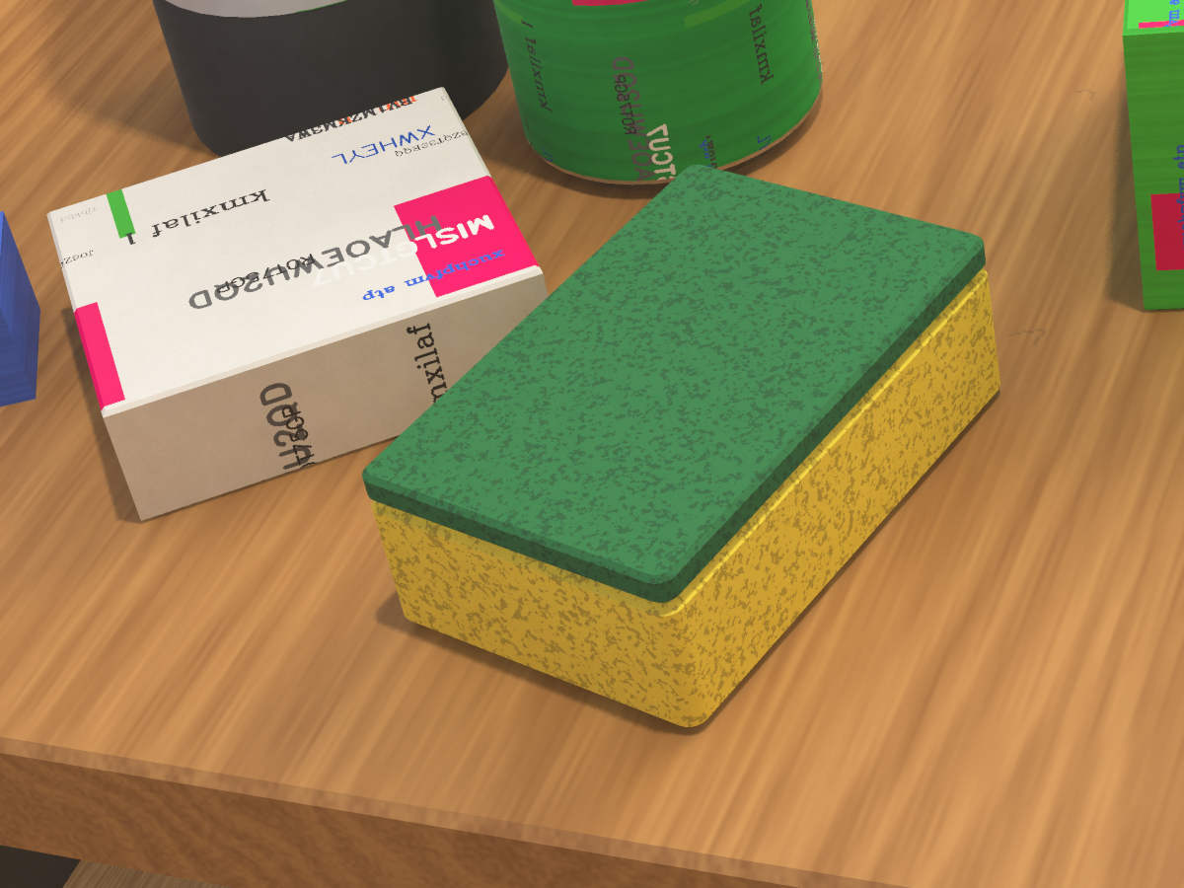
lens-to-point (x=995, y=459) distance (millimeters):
516
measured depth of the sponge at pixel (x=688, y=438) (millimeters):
480
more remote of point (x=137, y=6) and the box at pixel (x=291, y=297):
point (x=137, y=6)
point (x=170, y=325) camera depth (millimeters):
549
